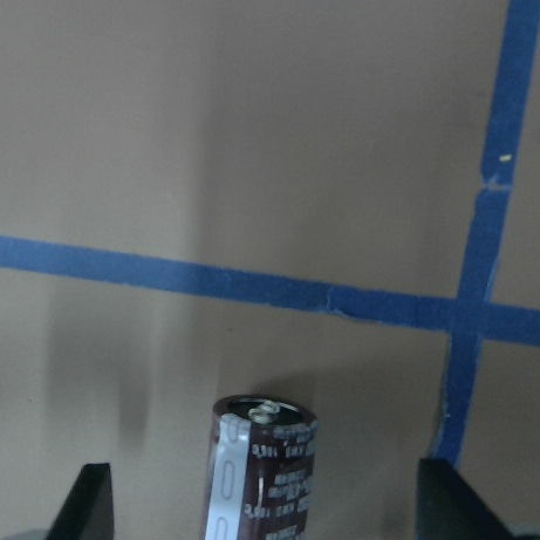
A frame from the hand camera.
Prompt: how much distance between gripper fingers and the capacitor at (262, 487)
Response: I estimate 20 mm.

